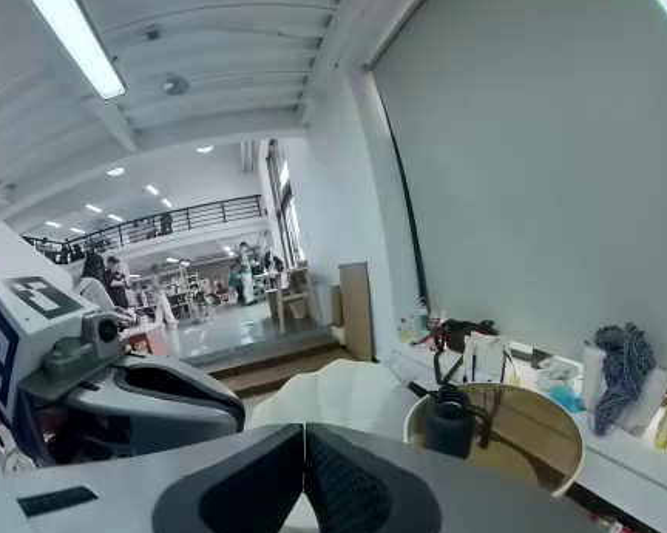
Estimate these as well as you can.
Prompt: Give me the range from the camera to pixel (x=394, y=183).
Response: 173 centimeters, roughly.

Prompt: Distance between pixel (x=394, y=183) and the teapot at pixel (x=451, y=427) please
Response: Just about 161 centimeters.

Prompt: how far apart pixel (x=291, y=113) and pixel (x=139, y=127)
Response: They're about 165 centimeters apart.

Prompt: By how much does the camera's distance to pixel (x=291, y=113) exceed its distance to the teapot at pixel (x=451, y=427)?
Response: The gap is 208 centimeters.

Prompt: Judging from the image, how far is pixel (x=368, y=116) from pixel (x=334, y=379)?
Response: About 186 centimeters apart.

Prompt: Between pixel (x=184, y=427) and pixel (x=334, y=379), which is nearer the lens?
Response: Pixel (x=184, y=427).

Prompt: please estimate depth for pixel (x=286, y=357)
Response: About 217 centimeters from the camera.

